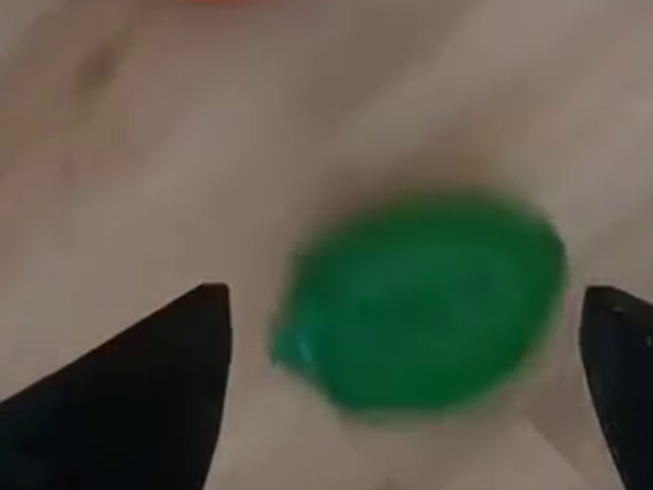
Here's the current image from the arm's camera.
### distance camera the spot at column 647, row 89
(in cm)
22.4 centimeters

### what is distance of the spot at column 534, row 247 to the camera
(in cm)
19.1 centimeters

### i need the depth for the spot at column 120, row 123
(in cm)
23.7 centimeters

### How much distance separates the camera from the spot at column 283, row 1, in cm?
22.2 centimeters

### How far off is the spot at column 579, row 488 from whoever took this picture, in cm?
27.0 centimeters

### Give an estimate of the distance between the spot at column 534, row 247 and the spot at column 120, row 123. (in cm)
13.5 centimeters

